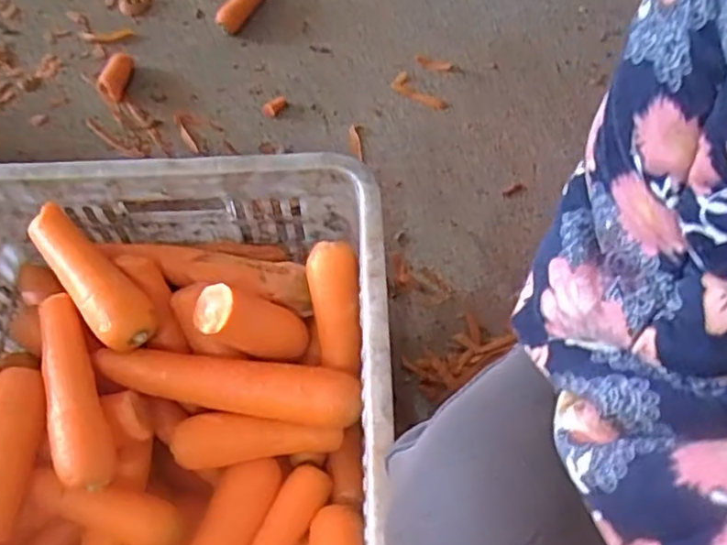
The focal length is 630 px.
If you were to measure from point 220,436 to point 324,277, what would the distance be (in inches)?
5.99

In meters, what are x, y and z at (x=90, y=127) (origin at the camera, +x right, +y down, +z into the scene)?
(-0.355, -0.187, 0.806)

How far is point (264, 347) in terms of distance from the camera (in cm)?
50.7

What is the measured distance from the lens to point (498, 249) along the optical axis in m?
0.781

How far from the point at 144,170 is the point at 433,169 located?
0.435 metres

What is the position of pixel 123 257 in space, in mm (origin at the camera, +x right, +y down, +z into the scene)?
(-193, -11, 496)

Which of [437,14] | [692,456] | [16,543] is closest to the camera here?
[692,456]

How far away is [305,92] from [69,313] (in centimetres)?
50.1

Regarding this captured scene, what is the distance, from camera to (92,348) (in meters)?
0.475

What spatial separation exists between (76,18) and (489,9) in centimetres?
57.5

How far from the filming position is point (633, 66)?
219 millimetres

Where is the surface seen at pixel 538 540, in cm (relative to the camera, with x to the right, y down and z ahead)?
(6.9, 10.7, 25.2)

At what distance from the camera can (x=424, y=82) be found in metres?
0.883

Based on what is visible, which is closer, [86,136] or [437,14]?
[86,136]

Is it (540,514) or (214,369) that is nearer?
(540,514)

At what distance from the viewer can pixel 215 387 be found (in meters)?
0.482

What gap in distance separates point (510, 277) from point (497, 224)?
0.247ft

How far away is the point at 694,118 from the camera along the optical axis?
197mm

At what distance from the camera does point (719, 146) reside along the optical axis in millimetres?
190

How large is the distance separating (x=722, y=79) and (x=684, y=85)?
1.4 cm

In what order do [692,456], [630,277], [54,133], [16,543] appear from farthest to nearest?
1. [54,133]
2. [16,543]
3. [630,277]
4. [692,456]

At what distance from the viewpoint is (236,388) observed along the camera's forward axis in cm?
48.2

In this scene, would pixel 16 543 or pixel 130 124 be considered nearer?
pixel 16 543
